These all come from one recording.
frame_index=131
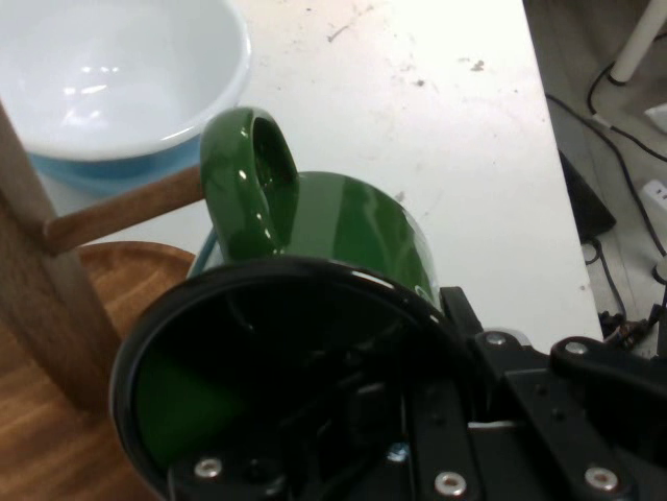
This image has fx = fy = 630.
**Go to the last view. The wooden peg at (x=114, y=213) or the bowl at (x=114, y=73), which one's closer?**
Looking at the bowl at (x=114, y=73) and the wooden peg at (x=114, y=213), what sits nearer the lens is the wooden peg.

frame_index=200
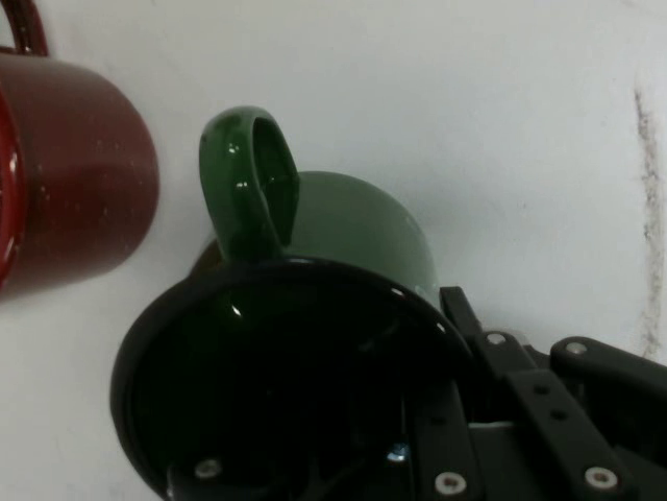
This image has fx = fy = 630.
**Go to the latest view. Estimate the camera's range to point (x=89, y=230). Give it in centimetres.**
From the look of it, point (x=89, y=230) is 19.7 cm from the camera.

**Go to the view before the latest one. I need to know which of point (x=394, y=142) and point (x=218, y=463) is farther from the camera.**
As for point (x=394, y=142) and point (x=218, y=463), the farther away is point (x=394, y=142).

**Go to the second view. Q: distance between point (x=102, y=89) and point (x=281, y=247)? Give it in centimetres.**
A string stretched from point (x=102, y=89) to point (x=281, y=247) would measure 12.6 cm.

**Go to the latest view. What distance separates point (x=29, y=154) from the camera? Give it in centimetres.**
The distance from the camera to point (x=29, y=154) is 16.5 cm.

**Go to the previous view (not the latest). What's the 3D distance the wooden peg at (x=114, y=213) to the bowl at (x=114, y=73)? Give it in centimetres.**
The Euclidean distance from the wooden peg at (x=114, y=213) to the bowl at (x=114, y=73) measures 25.2 cm.

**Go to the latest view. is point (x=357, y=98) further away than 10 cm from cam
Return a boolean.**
true

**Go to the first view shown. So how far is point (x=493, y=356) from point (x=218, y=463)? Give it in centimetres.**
Point (x=218, y=463) lies at a distance from point (x=493, y=356) of about 6.5 cm.

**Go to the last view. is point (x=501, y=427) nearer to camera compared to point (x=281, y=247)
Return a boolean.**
true

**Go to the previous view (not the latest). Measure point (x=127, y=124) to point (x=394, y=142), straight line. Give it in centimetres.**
Measured point to point, point (x=127, y=124) and point (x=394, y=142) are 16.6 cm apart.

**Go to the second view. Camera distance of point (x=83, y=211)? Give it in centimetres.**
Point (x=83, y=211) appears at a camera distance of 19.2 cm.

